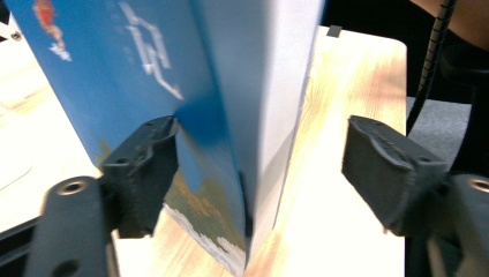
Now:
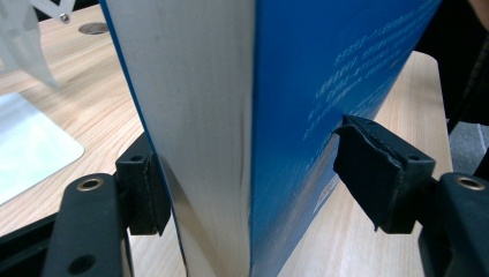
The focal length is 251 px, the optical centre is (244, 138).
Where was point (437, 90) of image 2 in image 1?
[401, 85]
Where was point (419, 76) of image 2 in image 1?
[381, 73]
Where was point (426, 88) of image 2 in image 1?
[388, 84]
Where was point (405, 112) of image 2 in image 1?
[363, 109]
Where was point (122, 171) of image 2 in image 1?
on the gripper
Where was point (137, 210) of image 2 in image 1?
on the gripper
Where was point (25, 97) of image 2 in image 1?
out of view
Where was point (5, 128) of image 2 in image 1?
out of view
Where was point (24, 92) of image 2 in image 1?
out of view
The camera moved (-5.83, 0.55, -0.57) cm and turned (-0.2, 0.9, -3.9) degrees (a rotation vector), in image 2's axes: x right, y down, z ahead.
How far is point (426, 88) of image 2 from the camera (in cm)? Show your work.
Match in image 1: (388, 84)
Lens distortion: small
Without the rotation = (388, 84) rotated by (0.2, -0.9, 3.9) degrees = (386, 93)
Shift in x = 386 - 426 = -40 px
Pixels from centre = 386 - 244 = 142 px
Depth = (focal length × move right - pixels from centre × move ahead) / shift = (251 × (-5.83) - 142 × (-0.57)) / (-40) = (-1463.33 - (-80.94)) / (-40) = -1382.39 / (-40) = 34.6 cm
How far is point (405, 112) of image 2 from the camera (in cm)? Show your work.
Match in image 1: (363, 109)
Lens distortion: small
Without the rotation = (363, 109) rotated by (0.2, -0.9, 3.9) degrees = (360, 116)
Shift in x = 360 - 405 = -45 px
Pixels from centre = 360 - 244 = 116 px
Depth = (focal length × move right - pixels from centre × move ahead) / shift = (251 × (-5.83) - 116 × (-0.57)) / (-45) = (-1463.33 - (-66.12)) / (-45) = -1397.21 / (-45) = 31.0 cm
